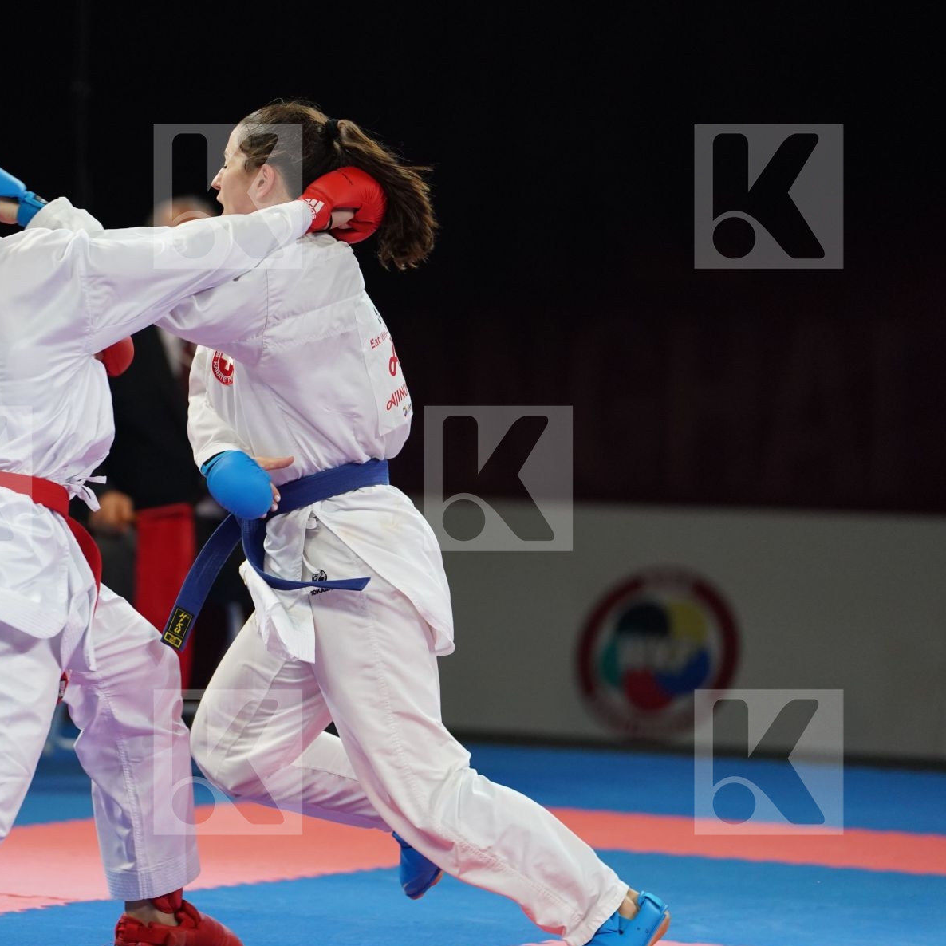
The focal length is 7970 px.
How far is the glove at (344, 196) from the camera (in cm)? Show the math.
Endpoints: (301, 198), (385, 198)
True span ≈ 14.2 cm
Apparent span = 385 - 301 = 84 px
Distance from the camera = focal length * true span / apparent span = 7970 * 14.2 / 84 = 1347.3 cm
